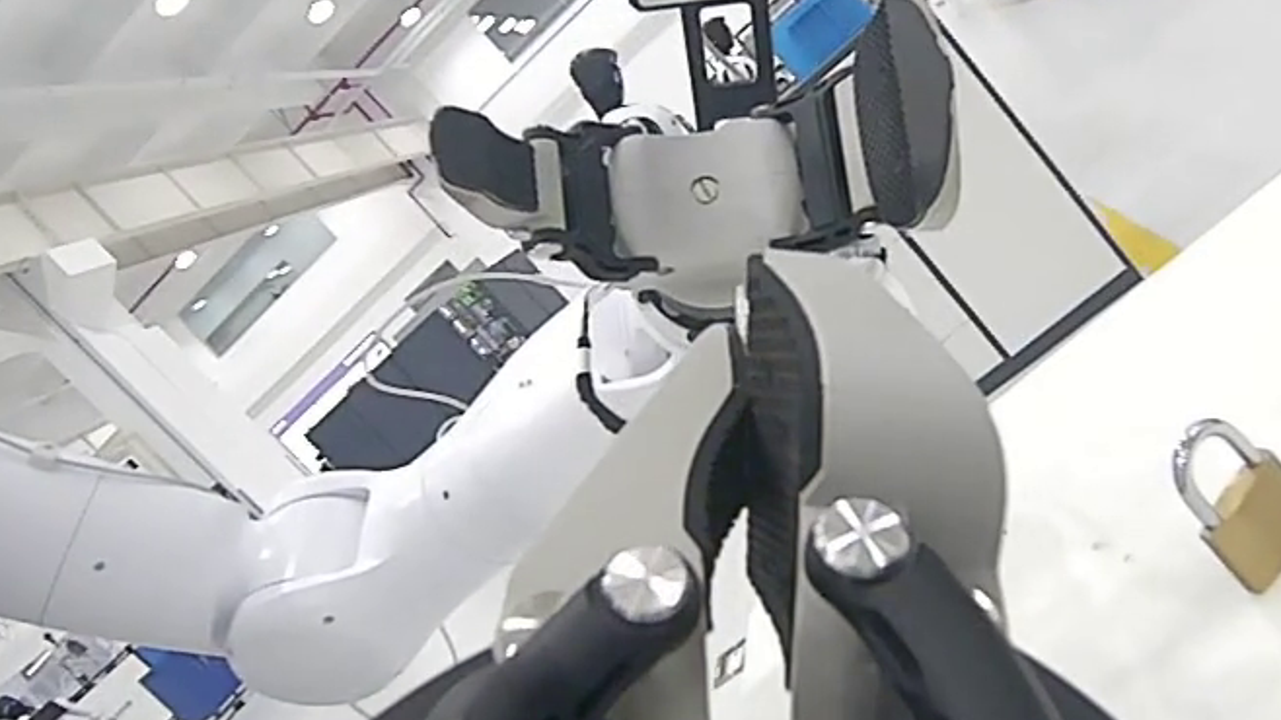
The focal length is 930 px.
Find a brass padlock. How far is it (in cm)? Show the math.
Pixel: (1260, 516)
Edge pixels: (1203, 534), (1277, 459)
Span in pixels = √((1277 − 1203)² + (534 − 459)²) = 105 px
Real span ≈ 4.1 cm
Depth = focal length × real span ÷ span in pixels = 930 × 4.1 ÷ 105 = 36.3 cm
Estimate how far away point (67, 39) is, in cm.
428.5
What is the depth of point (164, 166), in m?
5.42
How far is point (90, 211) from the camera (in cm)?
494.4
